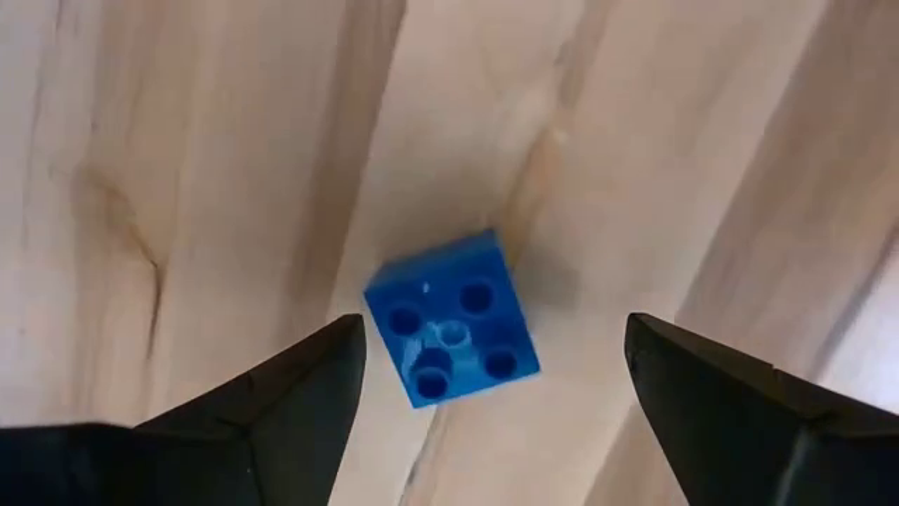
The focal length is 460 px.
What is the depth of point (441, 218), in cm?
11.2
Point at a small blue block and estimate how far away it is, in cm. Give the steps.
Pixel: (453, 316)
Edges: (426, 250), (471, 392)
Apparent size = √((471 - 426)² + (392 - 250)²) = 149 px
Actual size ≈ 3.5 cm
Distance from the camera = focal length × actual size / apparent size = 460 × 3.5 / 149 = 10.8 cm
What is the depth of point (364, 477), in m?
0.133
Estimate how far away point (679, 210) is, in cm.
10.9
